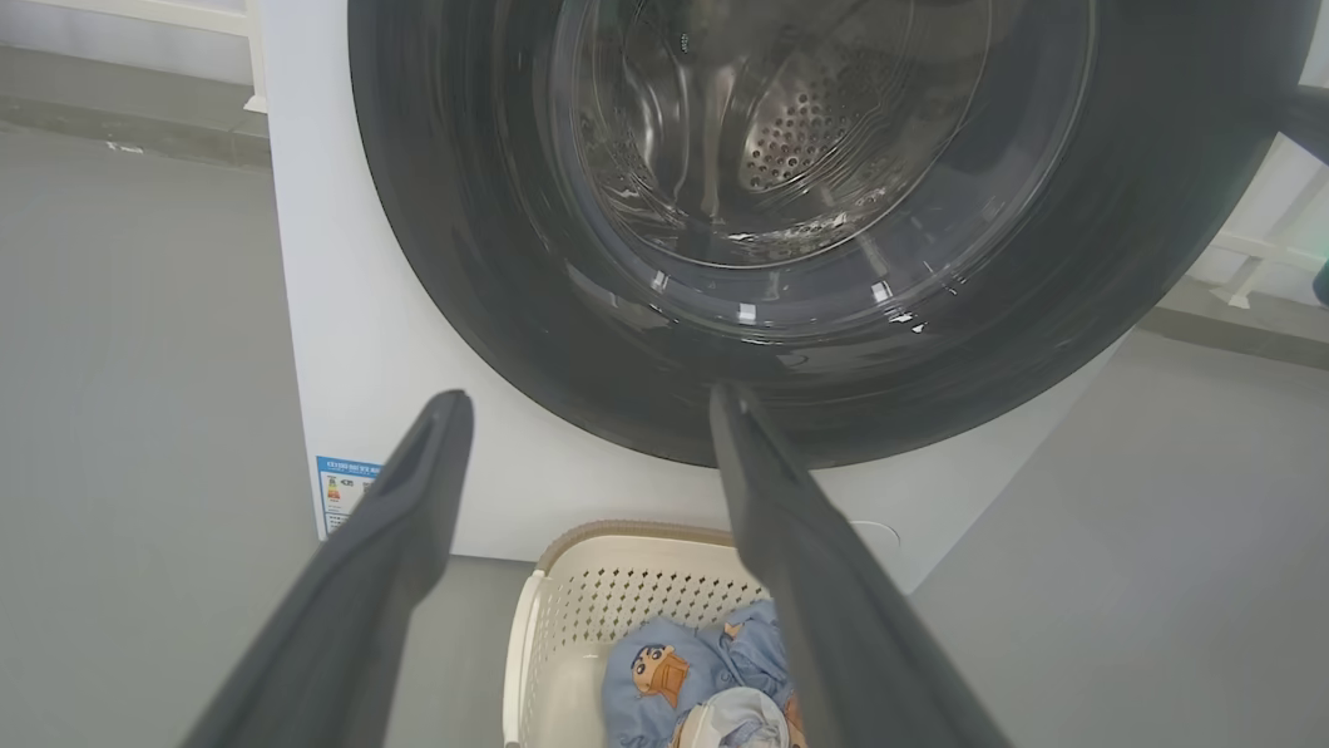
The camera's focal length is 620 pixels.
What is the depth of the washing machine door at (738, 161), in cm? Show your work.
Real span ≈ 48.2 cm
Endpoints: (367, 161), (1261, 161)
Apparent span = 1261 − 367 = 894 px
Distance from the camera = focal length × real span ÷ apparent span = 620 × 48.2 ÷ 894 = 33.4 cm
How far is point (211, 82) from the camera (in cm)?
126.0
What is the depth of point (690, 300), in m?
0.44
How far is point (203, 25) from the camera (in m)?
1.14
